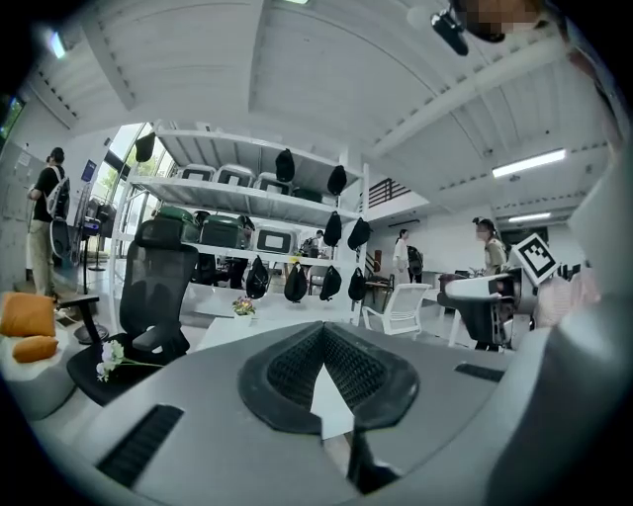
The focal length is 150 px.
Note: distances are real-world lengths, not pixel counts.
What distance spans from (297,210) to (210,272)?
1229 mm

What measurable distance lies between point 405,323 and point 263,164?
2012 millimetres

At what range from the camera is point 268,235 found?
1.03m

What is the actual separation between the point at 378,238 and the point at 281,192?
16.119 feet

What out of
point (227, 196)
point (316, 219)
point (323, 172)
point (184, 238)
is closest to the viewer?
point (184, 238)

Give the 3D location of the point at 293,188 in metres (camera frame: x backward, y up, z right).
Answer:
(-1.217, 0.549, -0.226)

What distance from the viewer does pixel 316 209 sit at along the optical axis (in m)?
1.10

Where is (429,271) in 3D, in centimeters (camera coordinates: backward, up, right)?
(-354.1, -53.2, 301.6)

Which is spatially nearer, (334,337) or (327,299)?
(334,337)

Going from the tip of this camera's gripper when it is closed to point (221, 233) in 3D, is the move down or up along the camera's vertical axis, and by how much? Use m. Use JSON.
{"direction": "up", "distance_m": 0.182}

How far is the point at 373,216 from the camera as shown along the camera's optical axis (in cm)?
473.8

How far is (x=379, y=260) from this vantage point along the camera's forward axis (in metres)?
4.58

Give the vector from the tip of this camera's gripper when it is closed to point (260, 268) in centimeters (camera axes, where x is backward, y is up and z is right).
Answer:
(-77.9, -4.9, -37.3)

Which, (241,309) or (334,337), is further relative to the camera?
(241,309)

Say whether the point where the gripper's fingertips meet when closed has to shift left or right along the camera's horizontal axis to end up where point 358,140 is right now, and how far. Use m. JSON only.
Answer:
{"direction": "right", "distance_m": 0.568}

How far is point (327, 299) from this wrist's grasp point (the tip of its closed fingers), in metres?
1.03

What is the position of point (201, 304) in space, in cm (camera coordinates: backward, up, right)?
(-78.0, -34.0, -75.5)

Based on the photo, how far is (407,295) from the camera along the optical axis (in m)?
1.23

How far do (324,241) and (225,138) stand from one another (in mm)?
1097

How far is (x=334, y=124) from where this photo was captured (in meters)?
1.69

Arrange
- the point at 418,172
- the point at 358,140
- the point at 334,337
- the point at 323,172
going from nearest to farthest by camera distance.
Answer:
the point at 334,337
the point at 323,172
the point at 358,140
the point at 418,172

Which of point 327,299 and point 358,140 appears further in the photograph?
point 358,140

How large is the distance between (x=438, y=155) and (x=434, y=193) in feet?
3.86

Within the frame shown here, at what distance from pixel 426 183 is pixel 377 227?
2892 millimetres

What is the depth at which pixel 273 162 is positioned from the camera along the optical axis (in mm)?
1180

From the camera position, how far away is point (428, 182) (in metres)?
2.58

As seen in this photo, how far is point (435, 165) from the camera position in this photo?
2.05m
